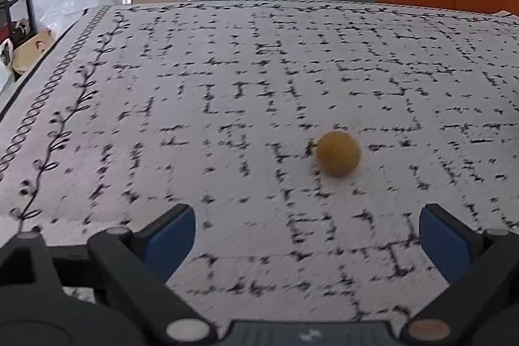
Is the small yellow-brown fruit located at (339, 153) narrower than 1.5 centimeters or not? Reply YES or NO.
NO
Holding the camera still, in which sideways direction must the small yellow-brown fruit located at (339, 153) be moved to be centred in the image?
left
